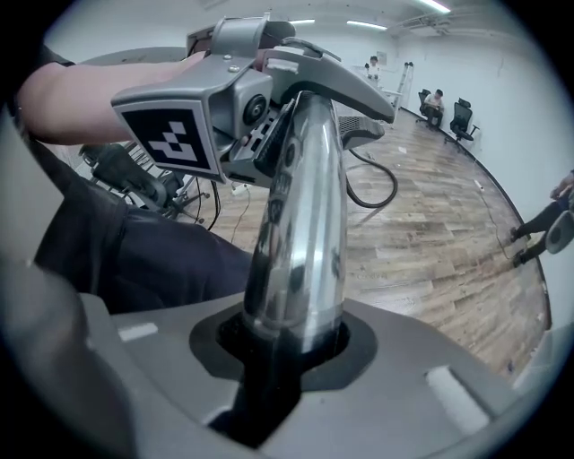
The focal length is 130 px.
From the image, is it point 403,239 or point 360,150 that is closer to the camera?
point 403,239

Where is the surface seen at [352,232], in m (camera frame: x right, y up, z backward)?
(0.508, -0.063, -0.973)

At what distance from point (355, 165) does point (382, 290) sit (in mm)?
1351

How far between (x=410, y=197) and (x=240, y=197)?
173.8 centimetres

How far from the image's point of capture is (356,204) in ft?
3.658

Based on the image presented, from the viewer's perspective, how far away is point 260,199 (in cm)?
132.0

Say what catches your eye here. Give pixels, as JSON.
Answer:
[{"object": "wand", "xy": [300, 224]}]

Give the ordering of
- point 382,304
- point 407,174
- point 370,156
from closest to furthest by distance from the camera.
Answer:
point 382,304
point 407,174
point 370,156

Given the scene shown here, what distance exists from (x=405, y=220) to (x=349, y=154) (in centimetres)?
111.2

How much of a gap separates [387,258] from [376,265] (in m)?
0.106

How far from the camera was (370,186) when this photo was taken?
1.208 metres

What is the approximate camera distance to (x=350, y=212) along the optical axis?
1076 millimetres

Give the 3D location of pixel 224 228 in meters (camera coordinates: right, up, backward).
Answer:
(-0.563, -0.035, -1.187)

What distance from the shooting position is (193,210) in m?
1.393

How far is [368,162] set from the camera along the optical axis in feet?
4.725

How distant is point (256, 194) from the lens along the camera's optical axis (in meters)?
1.376

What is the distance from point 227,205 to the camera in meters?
1.348

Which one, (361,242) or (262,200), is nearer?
(361,242)
